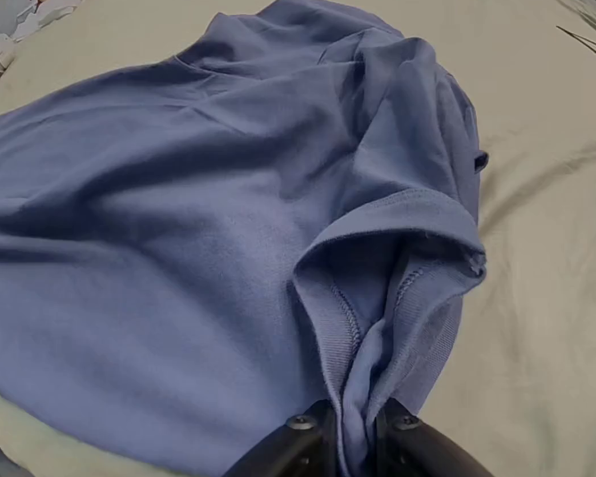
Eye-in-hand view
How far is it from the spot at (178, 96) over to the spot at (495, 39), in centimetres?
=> Roughly 32.4 centimetres in a straight line.
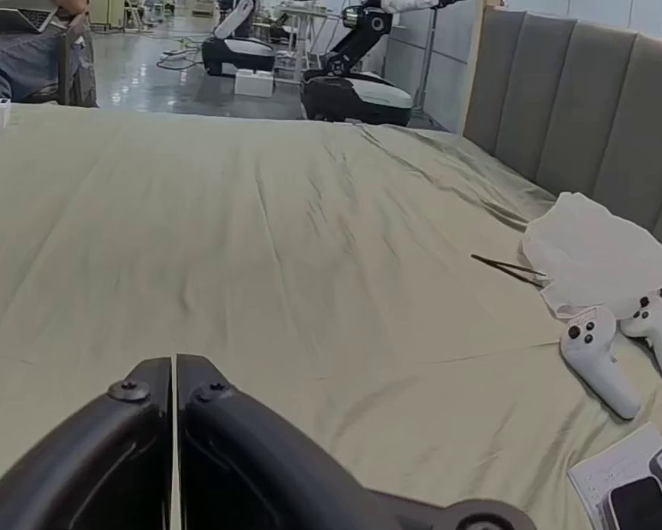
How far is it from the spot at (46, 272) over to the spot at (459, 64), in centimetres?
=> Roughly 308.3 centimetres in a straight line.
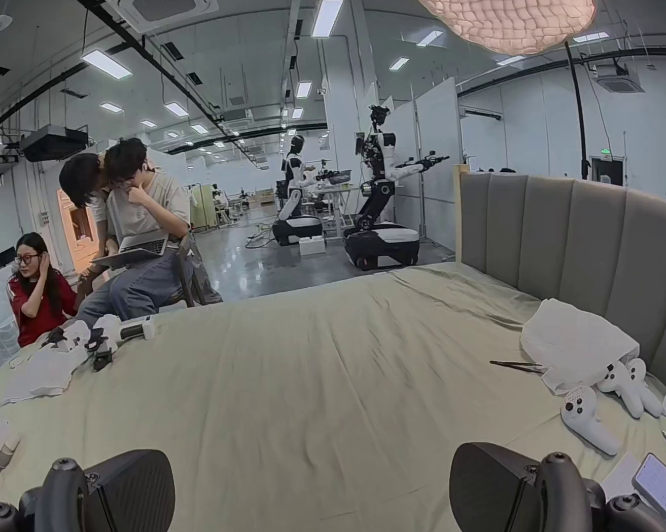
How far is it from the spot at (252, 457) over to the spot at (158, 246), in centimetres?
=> Roughly 125.3 centimetres in a straight line.
